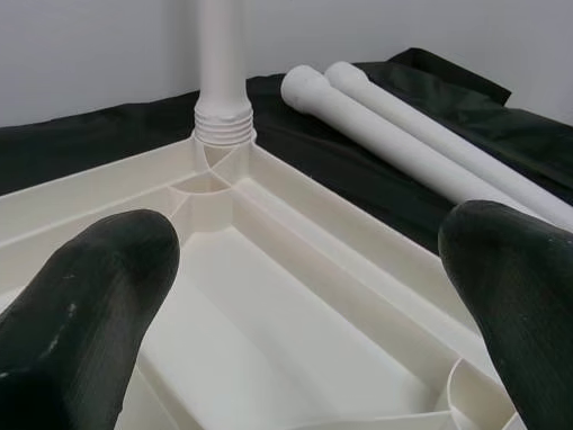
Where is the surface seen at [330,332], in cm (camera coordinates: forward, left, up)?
(23.2, -2.1, -5.9)

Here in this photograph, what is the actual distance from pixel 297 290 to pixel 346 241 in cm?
4.2

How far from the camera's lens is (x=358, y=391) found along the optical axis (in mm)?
206

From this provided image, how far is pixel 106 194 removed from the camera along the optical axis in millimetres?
263

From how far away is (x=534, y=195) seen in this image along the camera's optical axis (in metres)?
0.34

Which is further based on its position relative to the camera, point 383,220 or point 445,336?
point 383,220

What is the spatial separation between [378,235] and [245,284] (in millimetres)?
80

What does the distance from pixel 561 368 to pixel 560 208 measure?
301 millimetres

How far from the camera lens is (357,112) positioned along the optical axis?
1.324 ft

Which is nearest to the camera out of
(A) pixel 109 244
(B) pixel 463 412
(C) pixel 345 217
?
(A) pixel 109 244

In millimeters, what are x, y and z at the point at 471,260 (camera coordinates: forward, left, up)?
(92, -36, -9)

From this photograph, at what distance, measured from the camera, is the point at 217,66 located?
0.965 feet

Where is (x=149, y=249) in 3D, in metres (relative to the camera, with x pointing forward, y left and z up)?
(0.084, 0.025, -0.006)

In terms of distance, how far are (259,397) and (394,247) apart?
0.368 ft

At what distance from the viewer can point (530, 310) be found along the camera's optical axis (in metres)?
0.07

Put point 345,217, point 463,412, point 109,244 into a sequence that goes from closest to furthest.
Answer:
point 109,244 → point 463,412 → point 345,217

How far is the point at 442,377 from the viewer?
0.21 meters

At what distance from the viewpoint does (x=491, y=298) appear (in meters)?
0.09

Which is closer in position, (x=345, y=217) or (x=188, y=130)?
(x=345, y=217)

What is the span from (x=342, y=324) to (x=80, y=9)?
30.3 cm

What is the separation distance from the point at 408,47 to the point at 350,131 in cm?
25.7

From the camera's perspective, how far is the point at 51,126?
0.35 meters
